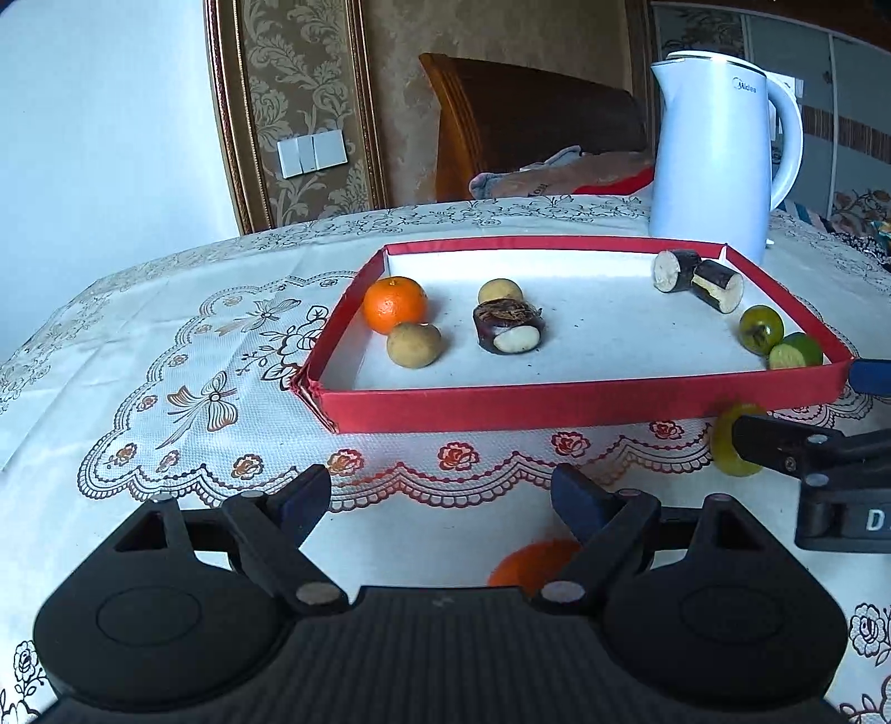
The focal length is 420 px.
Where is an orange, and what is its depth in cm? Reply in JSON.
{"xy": [394, 300], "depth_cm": 25.9}
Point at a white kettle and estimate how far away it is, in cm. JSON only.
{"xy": [713, 187], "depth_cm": 33.2}
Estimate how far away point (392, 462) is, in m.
0.19
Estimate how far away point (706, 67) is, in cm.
26.8
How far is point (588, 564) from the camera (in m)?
0.07
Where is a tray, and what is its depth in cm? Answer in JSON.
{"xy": [623, 353], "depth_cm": 24.1}
